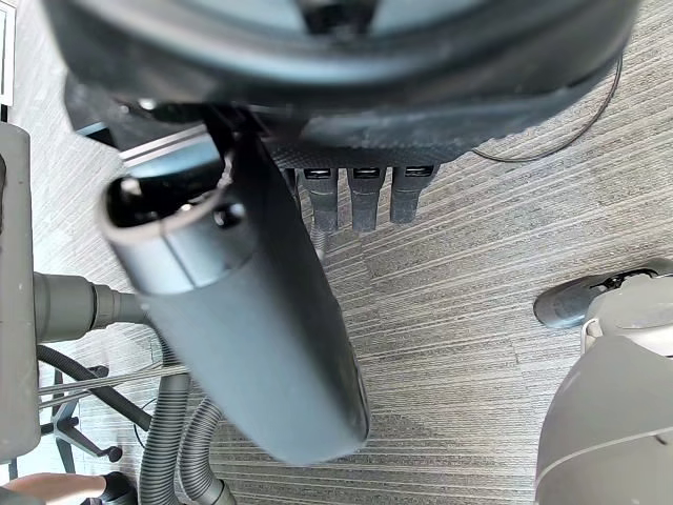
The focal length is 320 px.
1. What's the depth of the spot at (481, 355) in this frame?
approximately 0.641m
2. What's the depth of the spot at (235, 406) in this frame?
approximately 0.069m
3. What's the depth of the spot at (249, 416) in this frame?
approximately 0.071m
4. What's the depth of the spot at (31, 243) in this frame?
approximately 0.272m
